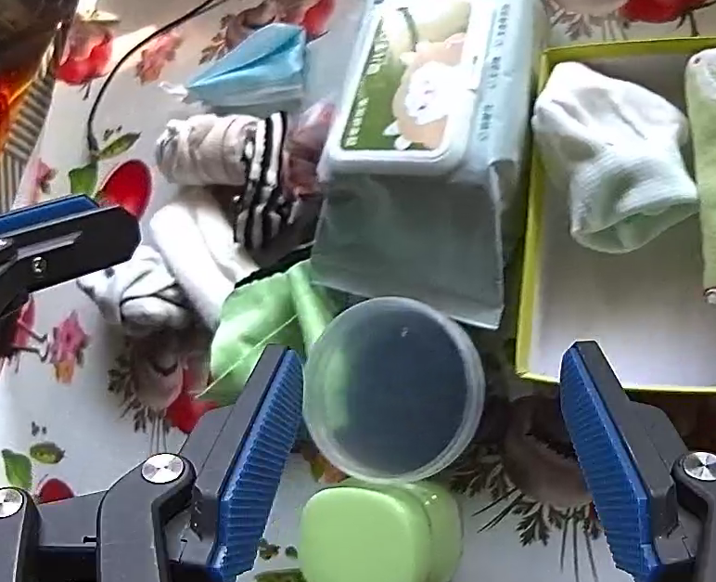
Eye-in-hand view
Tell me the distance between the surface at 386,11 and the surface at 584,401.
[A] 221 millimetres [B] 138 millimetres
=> [A]
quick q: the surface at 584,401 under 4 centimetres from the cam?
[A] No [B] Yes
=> [A]
